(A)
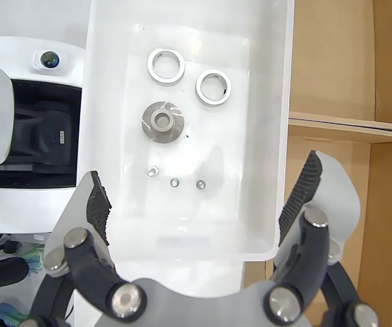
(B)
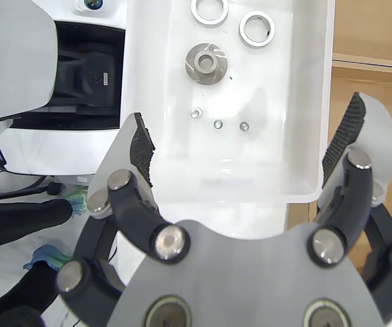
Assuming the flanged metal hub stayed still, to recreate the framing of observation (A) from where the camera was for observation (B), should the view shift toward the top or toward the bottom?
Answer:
toward the top
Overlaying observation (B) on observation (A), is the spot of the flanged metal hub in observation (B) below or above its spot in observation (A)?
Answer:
above
